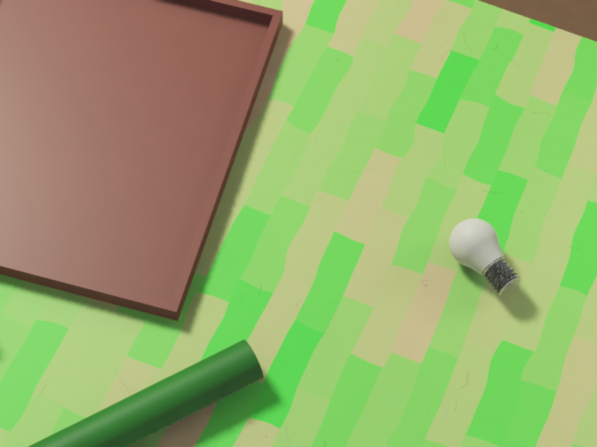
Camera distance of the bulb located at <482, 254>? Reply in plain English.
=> The distance between the lens and the bulb located at <482, 254> is 73.8 centimetres.
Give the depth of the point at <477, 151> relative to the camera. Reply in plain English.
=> Measured from the camera, the point at <477, 151> is 80.1 centimetres away.
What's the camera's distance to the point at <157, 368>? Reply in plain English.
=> In camera coordinates, the point at <157, 368> has a depth of 72.7 centimetres.
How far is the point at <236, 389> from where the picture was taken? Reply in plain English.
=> The camera depth at the point at <236, 389> is 70.7 centimetres.
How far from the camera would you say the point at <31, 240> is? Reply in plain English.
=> Along the camera's viewing axis, the point at <31, 240> is 76.0 centimetres out.
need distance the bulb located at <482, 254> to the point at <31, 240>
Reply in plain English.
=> Measured in 3D, the distance from the bulb located at <482, 254> to the point at <31, 240> is 27.2 centimetres.
